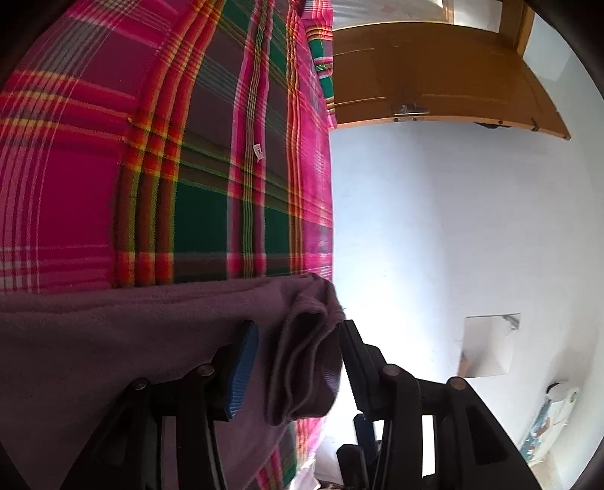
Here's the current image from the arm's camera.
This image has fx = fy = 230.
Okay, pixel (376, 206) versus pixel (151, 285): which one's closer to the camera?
It's pixel (151, 285).
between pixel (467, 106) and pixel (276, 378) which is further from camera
That's pixel (467, 106).
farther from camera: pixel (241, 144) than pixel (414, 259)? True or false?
False.
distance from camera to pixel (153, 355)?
76 mm, roughly.
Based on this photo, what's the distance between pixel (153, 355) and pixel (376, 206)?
I'd say 1329 mm.
